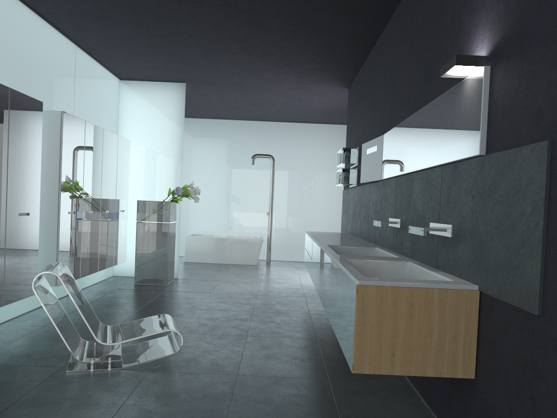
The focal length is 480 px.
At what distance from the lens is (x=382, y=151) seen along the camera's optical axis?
18.7 feet

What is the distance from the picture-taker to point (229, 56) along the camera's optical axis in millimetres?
7513

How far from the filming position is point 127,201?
8763 mm

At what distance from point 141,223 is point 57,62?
297 centimetres

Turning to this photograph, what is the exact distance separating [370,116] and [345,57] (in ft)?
3.74

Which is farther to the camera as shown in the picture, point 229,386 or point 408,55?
point 408,55

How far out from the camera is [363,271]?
4078 mm

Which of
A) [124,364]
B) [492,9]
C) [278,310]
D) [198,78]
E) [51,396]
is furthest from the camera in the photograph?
[198,78]

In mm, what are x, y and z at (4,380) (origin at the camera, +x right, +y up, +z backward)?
(-2211, -1298, -3886)

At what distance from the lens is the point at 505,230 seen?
2.56 meters

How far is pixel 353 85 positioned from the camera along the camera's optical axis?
855cm

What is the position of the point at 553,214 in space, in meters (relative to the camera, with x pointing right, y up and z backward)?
(1.23, 0.02, -2.15)

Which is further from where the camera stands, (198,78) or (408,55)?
(198,78)

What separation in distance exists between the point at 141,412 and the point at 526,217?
110 inches

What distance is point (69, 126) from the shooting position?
6235 mm

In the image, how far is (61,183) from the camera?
19.9ft

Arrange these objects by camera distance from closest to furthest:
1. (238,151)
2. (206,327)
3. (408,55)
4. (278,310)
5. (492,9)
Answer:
1. (492,9)
2. (408,55)
3. (206,327)
4. (278,310)
5. (238,151)

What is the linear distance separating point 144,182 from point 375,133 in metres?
4.87

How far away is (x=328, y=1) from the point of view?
5.33 metres

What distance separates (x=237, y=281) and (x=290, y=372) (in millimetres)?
5073

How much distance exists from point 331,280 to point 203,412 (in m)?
1.49

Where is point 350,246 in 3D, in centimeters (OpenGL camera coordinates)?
(82, -31, -549)

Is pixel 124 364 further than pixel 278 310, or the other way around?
pixel 278 310
